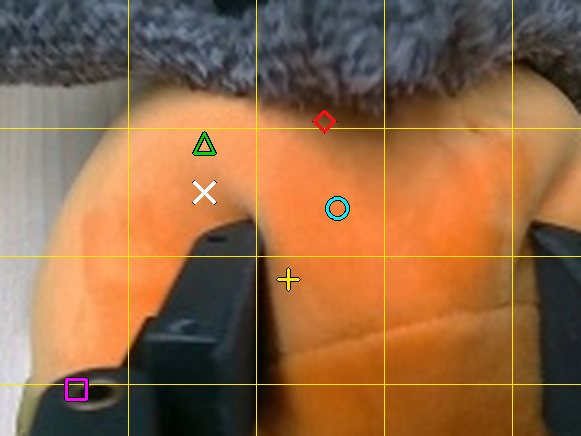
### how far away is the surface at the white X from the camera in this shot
10 cm.

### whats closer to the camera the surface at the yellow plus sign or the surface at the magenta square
The surface at the magenta square.

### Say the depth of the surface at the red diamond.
11 cm.

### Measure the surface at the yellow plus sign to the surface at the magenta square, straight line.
3 cm.

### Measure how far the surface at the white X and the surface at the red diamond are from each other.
2 cm.

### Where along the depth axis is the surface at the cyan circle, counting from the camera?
10 cm.

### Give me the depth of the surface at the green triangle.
10 cm.

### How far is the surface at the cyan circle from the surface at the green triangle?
2 cm.

